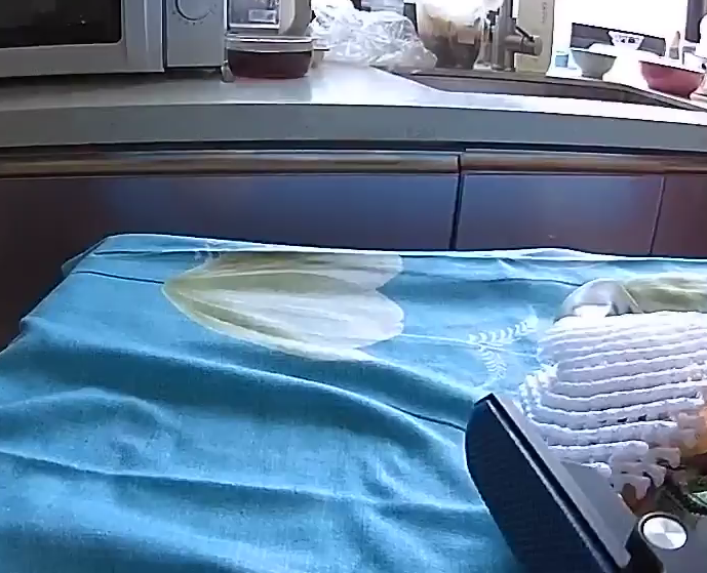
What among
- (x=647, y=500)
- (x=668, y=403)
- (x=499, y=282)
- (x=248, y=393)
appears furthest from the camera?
(x=499, y=282)

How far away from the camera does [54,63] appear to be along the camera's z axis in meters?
0.715

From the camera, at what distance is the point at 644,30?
1.526 m

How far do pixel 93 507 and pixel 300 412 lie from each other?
4.41 inches

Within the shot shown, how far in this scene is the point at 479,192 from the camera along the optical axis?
29.47 inches

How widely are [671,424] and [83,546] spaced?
216mm

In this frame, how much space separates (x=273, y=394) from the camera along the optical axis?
0.310 meters

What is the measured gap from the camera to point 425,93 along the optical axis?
776mm

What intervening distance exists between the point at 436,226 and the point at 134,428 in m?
0.533

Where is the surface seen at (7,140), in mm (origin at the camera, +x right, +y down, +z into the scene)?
(-355, -150, 573)

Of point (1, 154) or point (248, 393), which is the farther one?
point (1, 154)

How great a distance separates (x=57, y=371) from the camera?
301 millimetres

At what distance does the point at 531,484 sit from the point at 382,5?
48.30 inches

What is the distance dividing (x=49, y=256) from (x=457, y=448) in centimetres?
52.6

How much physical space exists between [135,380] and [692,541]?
0.927 feet

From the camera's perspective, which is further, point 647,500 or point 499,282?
point 499,282

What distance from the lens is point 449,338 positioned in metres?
0.390

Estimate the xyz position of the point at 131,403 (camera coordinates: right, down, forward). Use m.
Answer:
(-0.105, 0.058, 0.289)

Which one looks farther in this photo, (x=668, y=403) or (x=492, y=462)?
(x=668, y=403)

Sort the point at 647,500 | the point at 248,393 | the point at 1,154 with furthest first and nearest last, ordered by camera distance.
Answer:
the point at 1,154 > the point at 248,393 > the point at 647,500

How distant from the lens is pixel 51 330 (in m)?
0.327

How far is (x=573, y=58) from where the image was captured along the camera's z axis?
133.1 centimetres

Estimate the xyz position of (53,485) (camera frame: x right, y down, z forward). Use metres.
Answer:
(-0.119, 0.086, 0.232)
